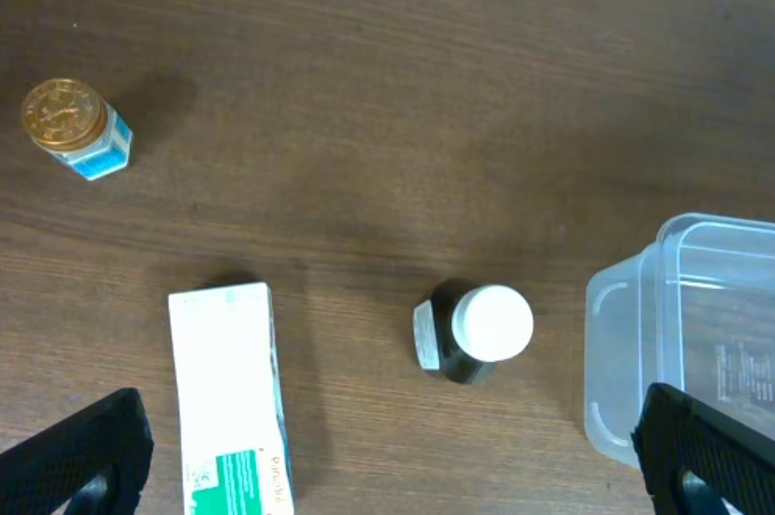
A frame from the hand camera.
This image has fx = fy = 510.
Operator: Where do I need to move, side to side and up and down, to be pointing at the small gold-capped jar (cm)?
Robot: left by 16.8 centimetres and up by 0.8 centimetres
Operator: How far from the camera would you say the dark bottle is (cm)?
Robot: roughly 20.1 centimetres
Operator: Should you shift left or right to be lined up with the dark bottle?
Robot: right
